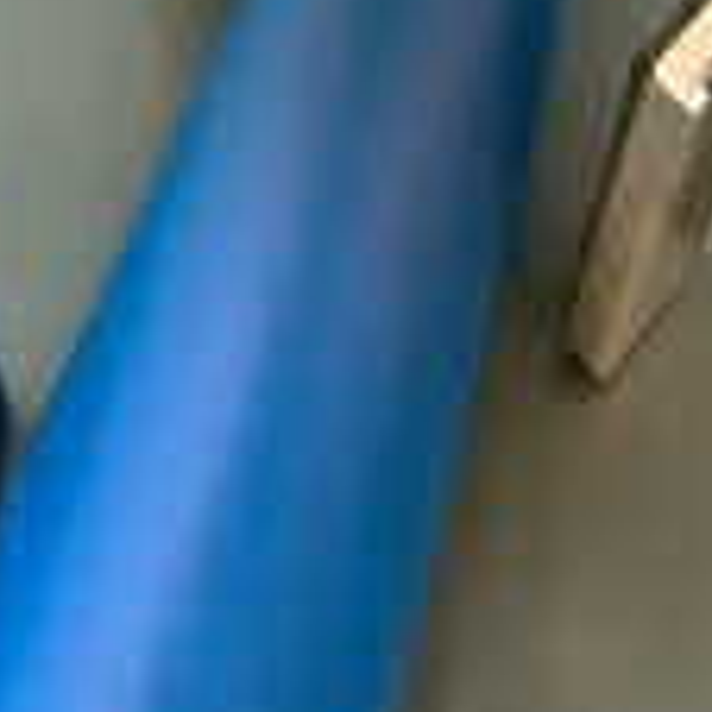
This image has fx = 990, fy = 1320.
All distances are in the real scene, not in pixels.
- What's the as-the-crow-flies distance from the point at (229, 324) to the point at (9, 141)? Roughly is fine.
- A straight line from the point at (229, 324) to the point at (9, 141) would be 0.08 m long.
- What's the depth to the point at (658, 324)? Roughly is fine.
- Seen from the camera, the point at (658, 324) lies at a depth of 0.14 m.
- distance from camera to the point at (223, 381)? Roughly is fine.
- The distance between the lens and the point at (223, 381) is 0.09 m.
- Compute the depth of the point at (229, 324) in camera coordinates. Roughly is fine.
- The point at (229, 324) is at a depth of 0.09 m.
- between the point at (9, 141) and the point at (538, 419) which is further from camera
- Of the pair the point at (9, 141) and the point at (538, 419), the one farther out is the point at (9, 141).
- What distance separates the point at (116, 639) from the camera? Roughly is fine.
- The point at (116, 639) sits 0.07 m from the camera.
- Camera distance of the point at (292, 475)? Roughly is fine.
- The distance from the camera to the point at (292, 475) is 0.08 m.
